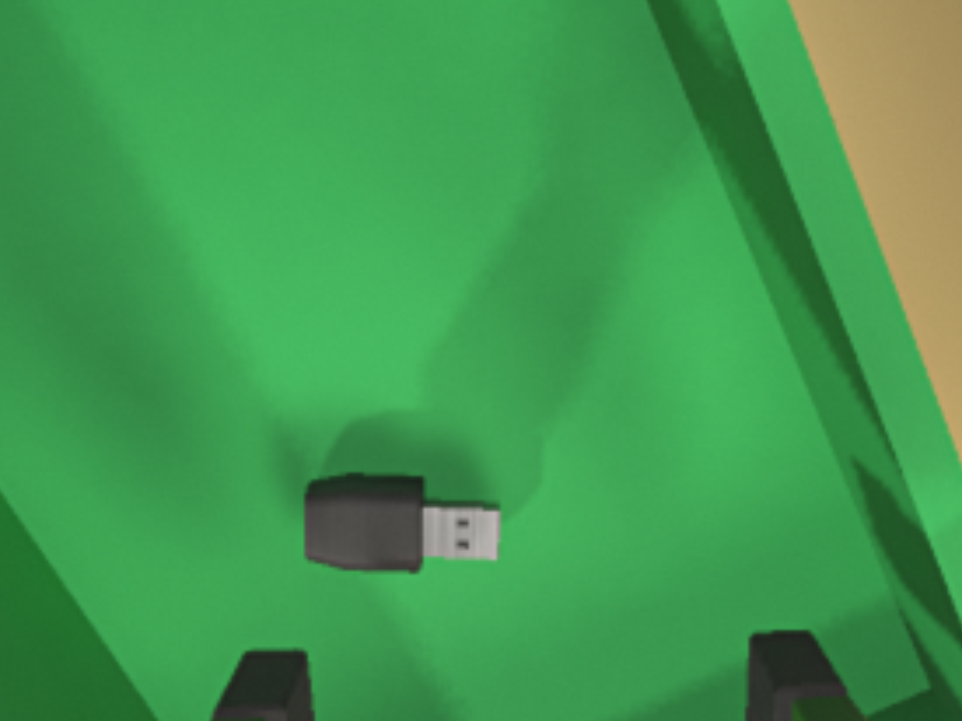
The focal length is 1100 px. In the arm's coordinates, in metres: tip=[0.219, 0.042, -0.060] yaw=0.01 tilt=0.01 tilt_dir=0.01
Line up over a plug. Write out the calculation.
Plug: at (393, 523)
Going straight down, the gripper lands at: (525, 620)
Gap right in the image ≈ -0.020 m
Gap up in the image ≈ 0.022 m
Image right, in the arm's axes = (cos(yaw), sin(yaw)) = (cos(0.01), sin(0.01)) = (1.000, 0.010)
Image up, in the arm's axes = (-sin(yaw), cos(yaw)) = (-0.010, 1.000)
Move = gap right * image right + gap up * image up = -0.020 * (1.000, 0.010) + 0.022 * (-0.010, 1.000) = (-0.020, 0.022) m
Target = tip + move = (0.219, 0.042) + (-0.020, 0.022) = (0.199, 0.064) m
Length of the move = sqrt((-0.020)^2 + 0.022^2) = 0.030 m
Lined up before the move (within 0.02 m)? 0.030 >= 0.02, so no
